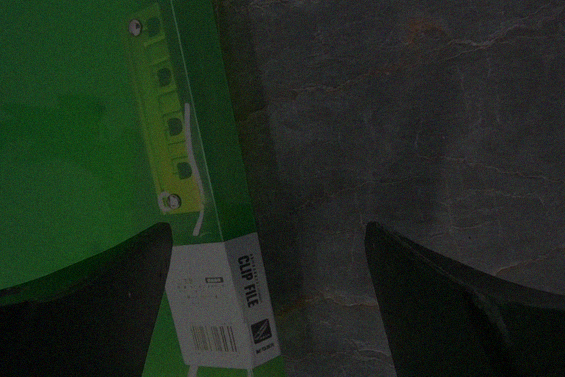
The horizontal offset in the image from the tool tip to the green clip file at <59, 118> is 12.4 centimetres to the left.
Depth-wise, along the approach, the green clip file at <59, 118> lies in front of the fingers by 7.7 centimetres.
